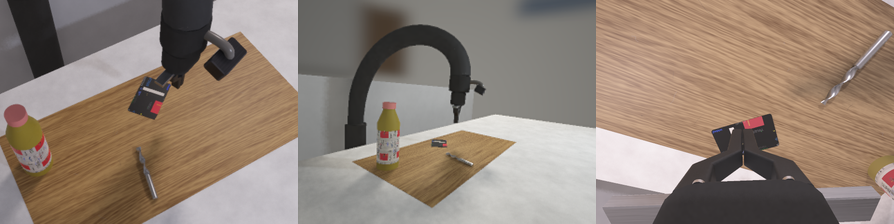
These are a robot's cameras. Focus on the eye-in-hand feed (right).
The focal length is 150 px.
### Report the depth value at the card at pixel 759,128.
208 mm

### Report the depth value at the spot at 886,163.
222 mm

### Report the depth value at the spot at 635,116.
197 mm

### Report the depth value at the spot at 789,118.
203 mm

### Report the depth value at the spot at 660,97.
187 mm

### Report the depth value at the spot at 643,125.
202 mm

